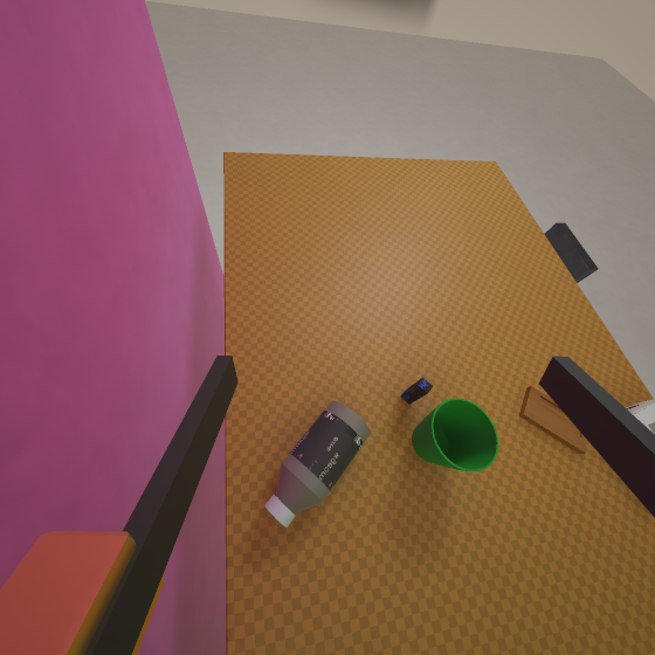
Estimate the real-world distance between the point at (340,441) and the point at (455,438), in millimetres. 156
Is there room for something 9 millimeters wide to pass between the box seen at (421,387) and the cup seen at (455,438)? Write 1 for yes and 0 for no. 1
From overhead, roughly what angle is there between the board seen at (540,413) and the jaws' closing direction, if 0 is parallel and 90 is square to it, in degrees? 33
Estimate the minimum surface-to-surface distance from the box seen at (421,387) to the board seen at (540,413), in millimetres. 151
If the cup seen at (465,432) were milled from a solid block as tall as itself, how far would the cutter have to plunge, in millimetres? 78
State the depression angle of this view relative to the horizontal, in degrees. 61
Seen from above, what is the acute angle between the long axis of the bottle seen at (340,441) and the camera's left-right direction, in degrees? 51
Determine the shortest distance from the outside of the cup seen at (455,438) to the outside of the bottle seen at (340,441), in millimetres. 57
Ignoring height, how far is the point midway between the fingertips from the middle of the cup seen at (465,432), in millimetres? 149
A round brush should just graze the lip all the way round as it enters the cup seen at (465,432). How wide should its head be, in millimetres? 68
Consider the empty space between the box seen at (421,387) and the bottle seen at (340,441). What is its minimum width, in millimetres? 76
